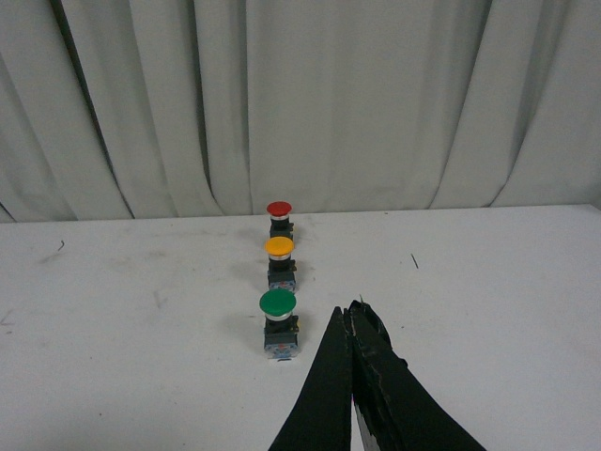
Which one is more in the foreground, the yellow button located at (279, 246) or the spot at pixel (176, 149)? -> the yellow button located at (279, 246)
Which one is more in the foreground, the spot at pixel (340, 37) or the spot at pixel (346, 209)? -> the spot at pixel (340, 37)
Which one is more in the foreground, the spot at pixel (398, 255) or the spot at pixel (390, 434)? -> the spot at pixel (390, 434)
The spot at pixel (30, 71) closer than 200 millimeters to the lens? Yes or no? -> no
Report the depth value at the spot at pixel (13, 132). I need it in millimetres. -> 597 millimeters
